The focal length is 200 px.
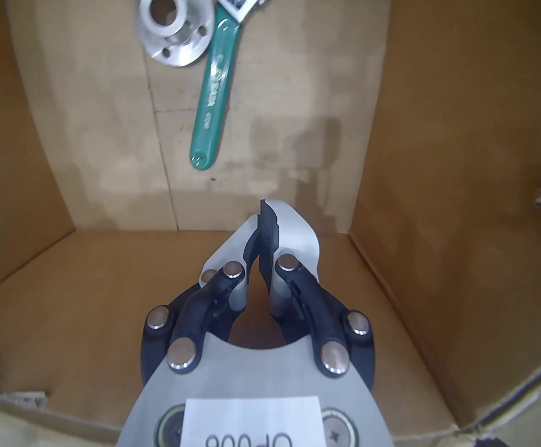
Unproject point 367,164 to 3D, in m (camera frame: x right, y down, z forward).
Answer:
(0.084, -0.040, 0.162)

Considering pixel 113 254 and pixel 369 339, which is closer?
pixel 369 339

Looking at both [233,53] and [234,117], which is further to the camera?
[234,117]

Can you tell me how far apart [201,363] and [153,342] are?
19 millimetres

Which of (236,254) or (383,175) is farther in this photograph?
(383,175)

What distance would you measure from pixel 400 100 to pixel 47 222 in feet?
1.034

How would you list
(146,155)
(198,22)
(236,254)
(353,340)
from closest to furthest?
(353,340) → (236,254) → (198,22) → (146,155)

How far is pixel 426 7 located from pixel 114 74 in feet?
0.678

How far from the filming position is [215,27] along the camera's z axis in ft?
0.402

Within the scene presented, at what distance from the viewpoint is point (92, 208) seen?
0.198m

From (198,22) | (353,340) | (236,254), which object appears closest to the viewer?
(353,340)

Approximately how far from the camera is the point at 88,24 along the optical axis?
13.0 cm

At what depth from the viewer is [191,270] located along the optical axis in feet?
0.535

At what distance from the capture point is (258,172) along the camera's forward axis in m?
0.175

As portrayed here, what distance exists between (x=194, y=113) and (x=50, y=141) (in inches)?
5.52

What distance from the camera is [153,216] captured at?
0.199 meters

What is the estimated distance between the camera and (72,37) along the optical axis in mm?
133

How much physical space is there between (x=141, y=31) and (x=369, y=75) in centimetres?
16.1

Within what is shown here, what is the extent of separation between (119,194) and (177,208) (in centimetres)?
5.7

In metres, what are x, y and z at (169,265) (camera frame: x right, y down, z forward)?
(-0.080, 0.043, 0.167)

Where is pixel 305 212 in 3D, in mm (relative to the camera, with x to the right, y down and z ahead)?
(38, -2, 191)

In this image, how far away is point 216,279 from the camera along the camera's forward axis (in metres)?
0.081

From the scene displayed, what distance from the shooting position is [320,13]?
12.6 centimetres
